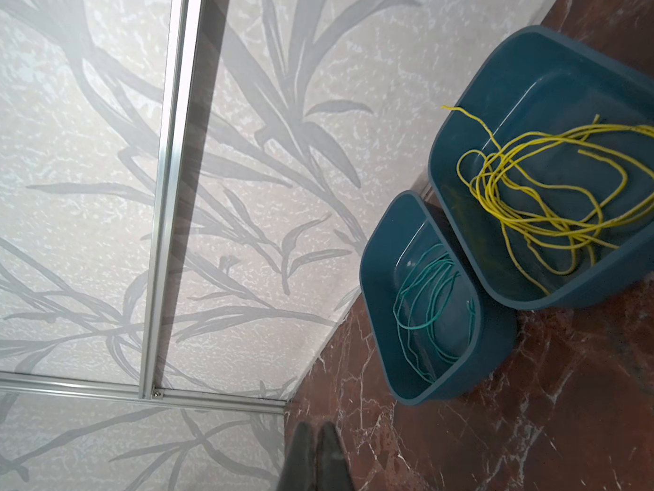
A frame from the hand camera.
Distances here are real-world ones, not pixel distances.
The estimated distance from the point at (275, 175) to the point at (146, 56) is 221 millimeters.
The z-distance from the camera to the point at (363, 122) is 482 millimeters.
The point at (421, 150) lies at a distance from the point at (455, 114) of about 129 millimeters.
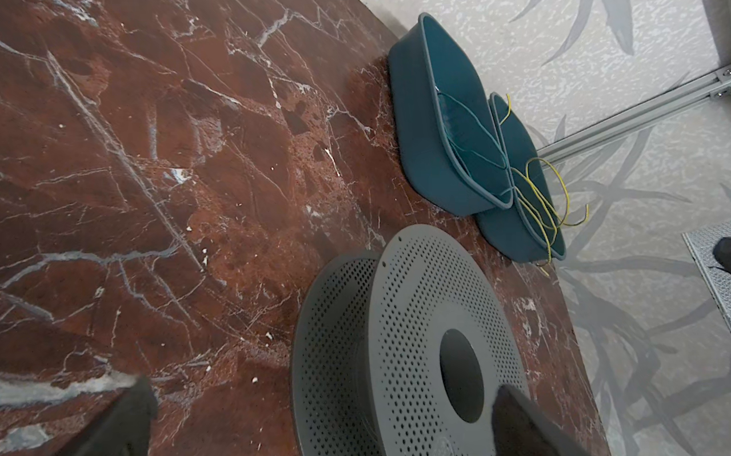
The estimated distance from the point at (110, 333) to the point at (498, 73) is 725 millimeters.
The z-distance from the camera to the point at (110, 333) is 176 millimeters.
The point at (495, 343) lies at a distance from the point at (610, 177) of about 677 millimeters.
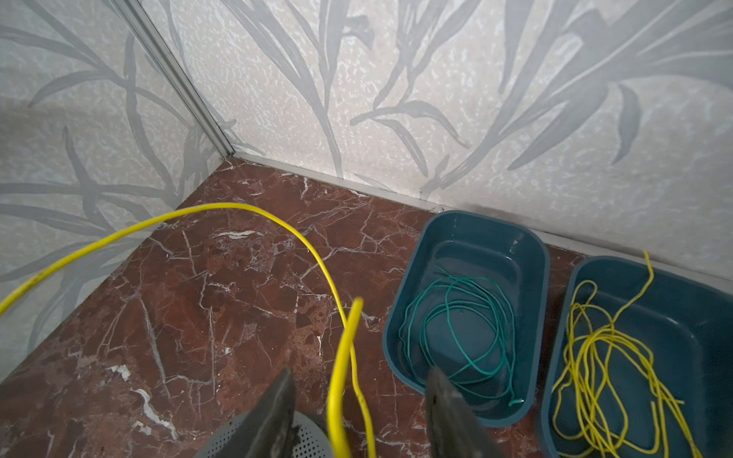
The estimated distance from the point at (174, 258) to the point at (470, 279) is 587 millimeters.
The z-distance from the camera to the point at (470, 279) is 400 millimeters.
The point at (129, 188) lies at a distance from the point at (589, 211) of about 911 millimeters.
